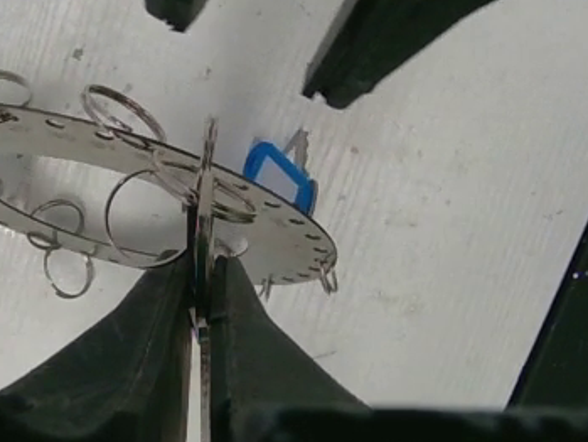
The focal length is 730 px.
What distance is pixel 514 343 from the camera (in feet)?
1.076

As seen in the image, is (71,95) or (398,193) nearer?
(71,95)

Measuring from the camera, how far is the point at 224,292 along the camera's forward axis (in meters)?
0.119

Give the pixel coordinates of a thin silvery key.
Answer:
[206, 216]

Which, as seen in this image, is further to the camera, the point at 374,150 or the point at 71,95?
the point at 374,150

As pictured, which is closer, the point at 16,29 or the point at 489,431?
the point at 489,431

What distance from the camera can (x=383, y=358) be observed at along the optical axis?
0.318 metres

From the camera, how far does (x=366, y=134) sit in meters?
0.296

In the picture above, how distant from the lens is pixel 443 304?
31.8 cm

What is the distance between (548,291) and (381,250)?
0.077 metres

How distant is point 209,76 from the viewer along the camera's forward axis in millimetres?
280

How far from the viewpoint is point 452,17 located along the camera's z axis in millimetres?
95

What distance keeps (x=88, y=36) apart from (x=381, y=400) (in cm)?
19.4

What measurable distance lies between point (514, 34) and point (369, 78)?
209 millimetres

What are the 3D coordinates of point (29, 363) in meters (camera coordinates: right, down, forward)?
(-0.108, 0.058, 0.290)

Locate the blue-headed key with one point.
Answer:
[278,177]

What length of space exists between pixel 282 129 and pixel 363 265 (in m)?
0.066

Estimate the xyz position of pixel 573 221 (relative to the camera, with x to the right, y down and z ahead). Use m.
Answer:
(0.118, 0.000, 0.321)

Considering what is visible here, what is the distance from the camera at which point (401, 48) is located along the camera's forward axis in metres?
0.104

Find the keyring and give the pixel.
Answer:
(24, 164)
